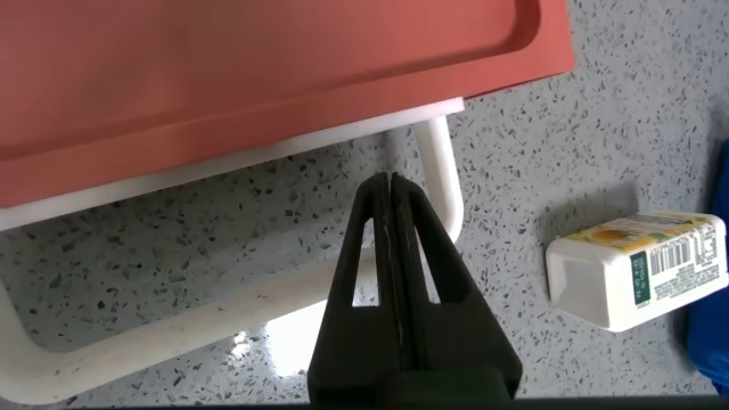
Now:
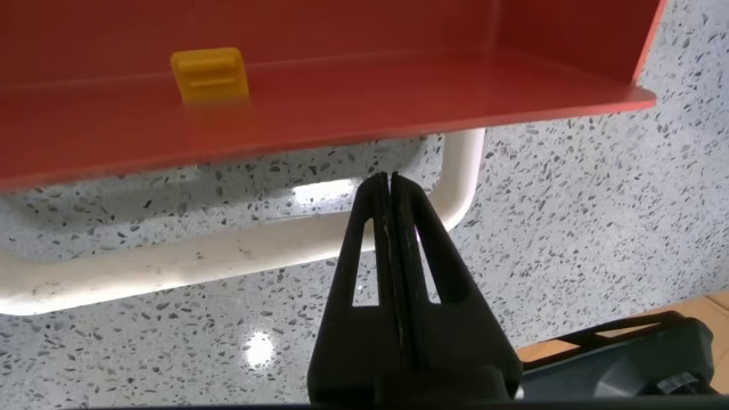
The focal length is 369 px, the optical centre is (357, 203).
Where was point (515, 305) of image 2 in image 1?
out of view
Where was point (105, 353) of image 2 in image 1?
out of view
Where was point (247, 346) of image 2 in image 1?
out of view
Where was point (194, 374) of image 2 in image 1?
out of view
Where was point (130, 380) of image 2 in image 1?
out of view
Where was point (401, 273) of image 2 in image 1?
on the gripper
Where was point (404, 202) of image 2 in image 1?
on the gripper
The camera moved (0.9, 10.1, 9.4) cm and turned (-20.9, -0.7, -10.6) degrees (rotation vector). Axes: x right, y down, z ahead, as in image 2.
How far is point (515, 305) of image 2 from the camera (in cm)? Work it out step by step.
Match in image 1: out of view, so can't triangulate
Depth: about 21.4 cm
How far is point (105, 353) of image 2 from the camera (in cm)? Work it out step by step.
Match in image 1: out of view, so can't triangulate
Depth: about 15.6 cm
